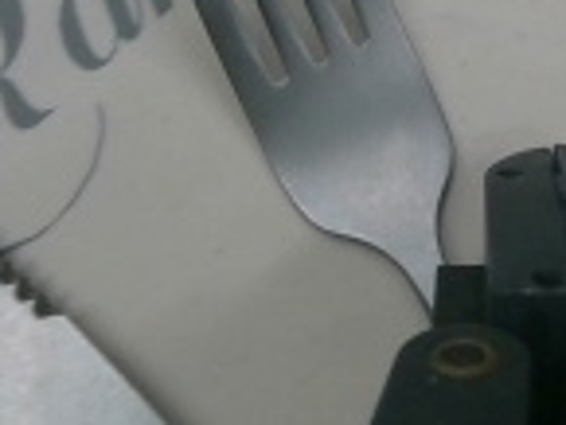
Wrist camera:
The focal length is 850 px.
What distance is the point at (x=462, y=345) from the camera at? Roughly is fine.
7 cm

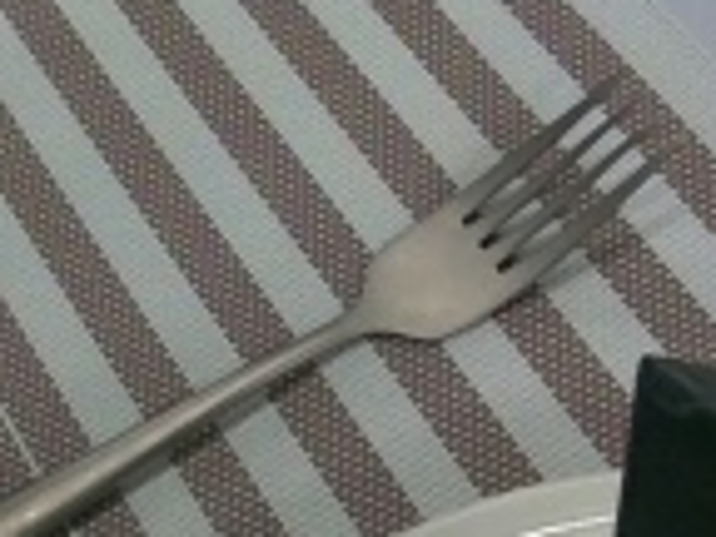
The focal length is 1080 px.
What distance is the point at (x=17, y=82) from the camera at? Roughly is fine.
24 cm

